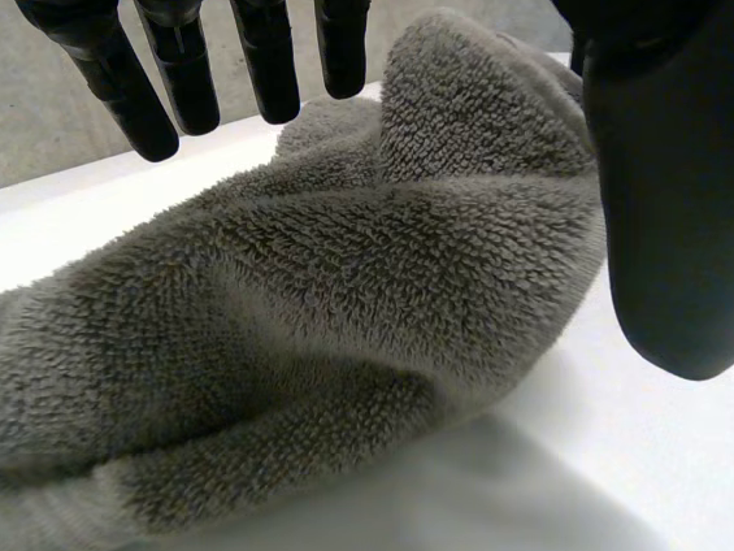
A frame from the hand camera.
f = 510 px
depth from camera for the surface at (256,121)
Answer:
Roughly 27.7 inches
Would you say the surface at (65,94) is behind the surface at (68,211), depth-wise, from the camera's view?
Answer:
Yes
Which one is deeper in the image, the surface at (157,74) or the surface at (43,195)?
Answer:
The surface at (157,74)
